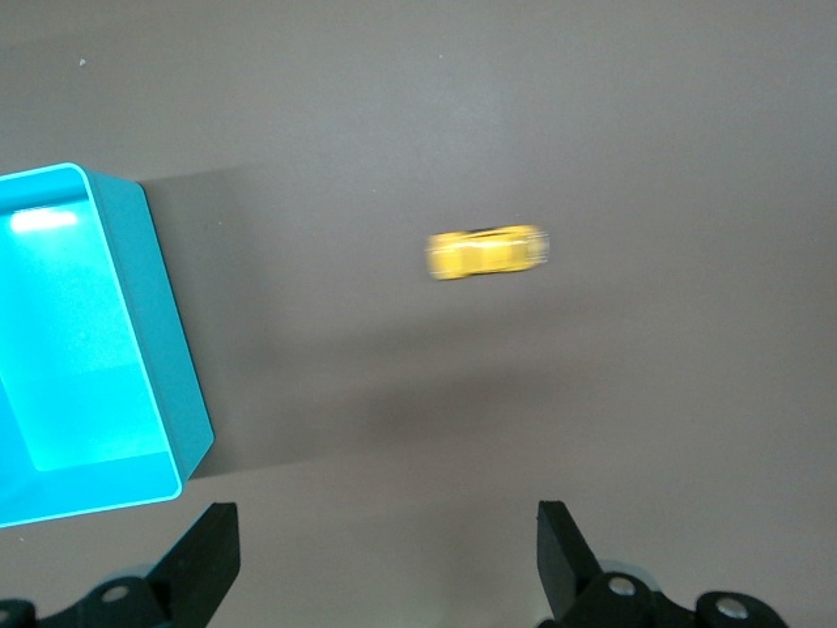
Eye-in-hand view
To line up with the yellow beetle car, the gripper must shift right.
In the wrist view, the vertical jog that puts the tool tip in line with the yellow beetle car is 10.4 cm up.
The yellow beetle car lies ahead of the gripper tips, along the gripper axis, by 36.6 cm.
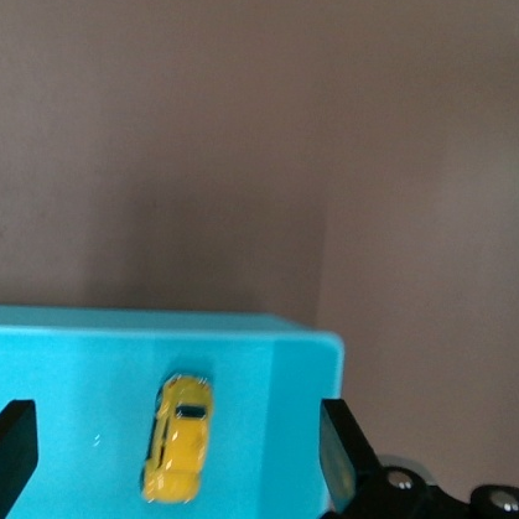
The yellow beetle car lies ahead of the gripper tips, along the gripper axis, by 20.6 cm.
